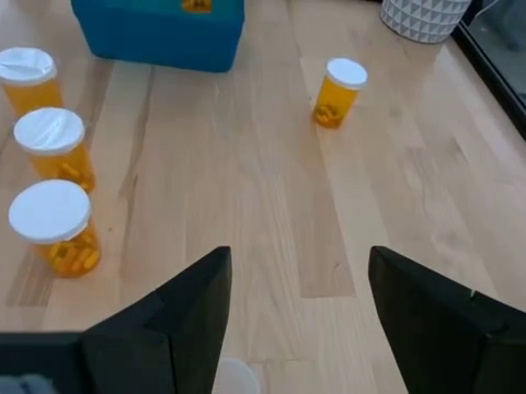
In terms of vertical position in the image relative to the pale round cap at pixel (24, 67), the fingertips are further down.
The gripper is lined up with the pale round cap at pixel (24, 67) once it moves 20.8 cm left and 5.6 cm up.
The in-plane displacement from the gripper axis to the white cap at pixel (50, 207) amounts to 14.4 cm left and 2.6 cm down.
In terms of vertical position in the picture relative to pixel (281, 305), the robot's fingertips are further up.
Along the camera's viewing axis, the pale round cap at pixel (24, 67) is 28.7 cm out.
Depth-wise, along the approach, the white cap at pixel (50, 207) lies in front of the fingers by 10.8 cm.
